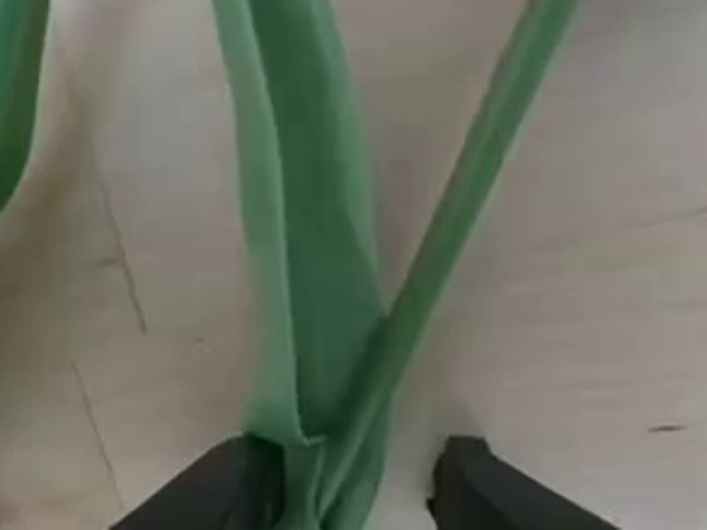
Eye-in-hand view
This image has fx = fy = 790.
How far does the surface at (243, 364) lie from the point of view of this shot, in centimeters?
10.0cm
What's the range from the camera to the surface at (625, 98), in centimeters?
9.2cm
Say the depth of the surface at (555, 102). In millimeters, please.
91mm
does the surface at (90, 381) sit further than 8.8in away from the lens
no
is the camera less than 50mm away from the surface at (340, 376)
no
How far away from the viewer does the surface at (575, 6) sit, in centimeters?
8.9cm
